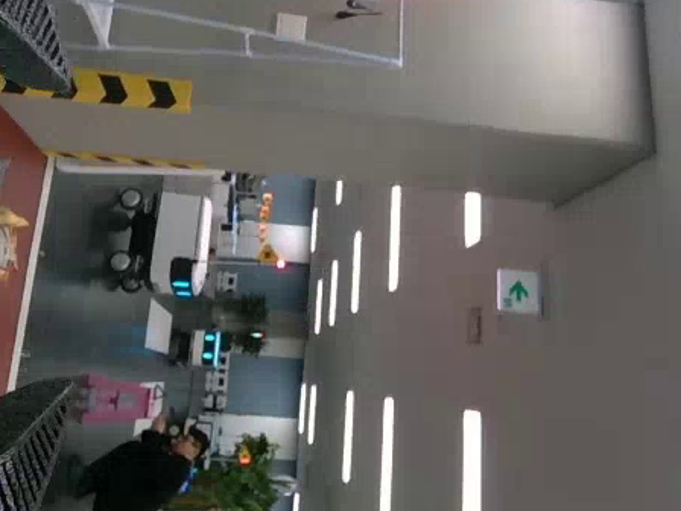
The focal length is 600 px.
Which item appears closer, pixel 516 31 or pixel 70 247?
pixel 516 31

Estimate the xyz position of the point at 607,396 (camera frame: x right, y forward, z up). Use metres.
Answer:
(1.188, 2.766, -0.628)

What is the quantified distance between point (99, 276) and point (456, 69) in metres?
3.04

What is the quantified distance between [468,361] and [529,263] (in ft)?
3.73

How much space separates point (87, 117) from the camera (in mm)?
2438

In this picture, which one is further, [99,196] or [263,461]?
[263,461]

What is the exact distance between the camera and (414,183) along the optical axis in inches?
121.47

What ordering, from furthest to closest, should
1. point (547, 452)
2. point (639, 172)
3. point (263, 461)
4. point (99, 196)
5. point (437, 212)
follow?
point (263, 461), point (437, 212), point (99, 196), point (547, 452), point (639, 172)

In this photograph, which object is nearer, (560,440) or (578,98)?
(578,98)

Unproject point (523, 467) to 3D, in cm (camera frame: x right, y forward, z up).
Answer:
(104.0, 352.2, -121.2)

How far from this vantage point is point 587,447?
2893mm

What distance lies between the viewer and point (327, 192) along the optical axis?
9.86 metres

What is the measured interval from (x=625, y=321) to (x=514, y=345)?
1103 millimetres

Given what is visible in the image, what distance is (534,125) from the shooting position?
2.45m

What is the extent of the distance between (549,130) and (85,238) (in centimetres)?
289.5

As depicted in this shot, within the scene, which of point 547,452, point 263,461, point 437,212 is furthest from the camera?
point 263,461

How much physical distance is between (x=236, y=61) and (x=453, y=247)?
304.9cm

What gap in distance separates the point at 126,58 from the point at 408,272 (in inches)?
174.42

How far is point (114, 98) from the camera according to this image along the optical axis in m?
2.26

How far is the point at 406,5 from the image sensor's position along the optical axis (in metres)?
2.48

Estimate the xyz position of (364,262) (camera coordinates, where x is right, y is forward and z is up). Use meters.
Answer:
(0.330, 8.800, -0.093)

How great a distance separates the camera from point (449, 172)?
2916mm

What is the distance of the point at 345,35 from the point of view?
2413 millimetres
